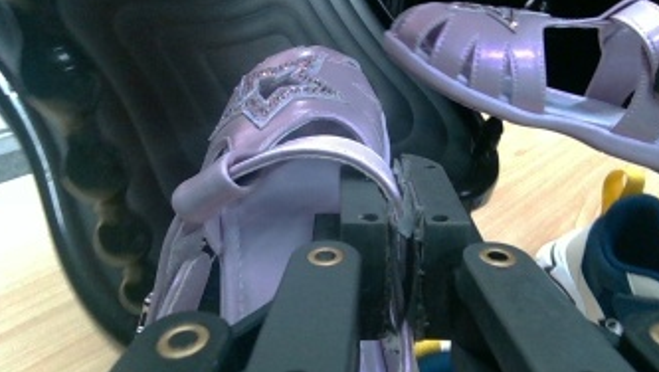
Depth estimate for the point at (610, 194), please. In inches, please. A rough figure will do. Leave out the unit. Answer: 12
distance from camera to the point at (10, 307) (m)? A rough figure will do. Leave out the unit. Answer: 0.31
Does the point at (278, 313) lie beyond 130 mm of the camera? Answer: No
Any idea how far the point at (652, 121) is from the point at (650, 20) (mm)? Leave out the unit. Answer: 46
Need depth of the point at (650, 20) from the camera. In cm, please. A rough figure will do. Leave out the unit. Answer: 18
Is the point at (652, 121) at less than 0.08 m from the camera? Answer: No
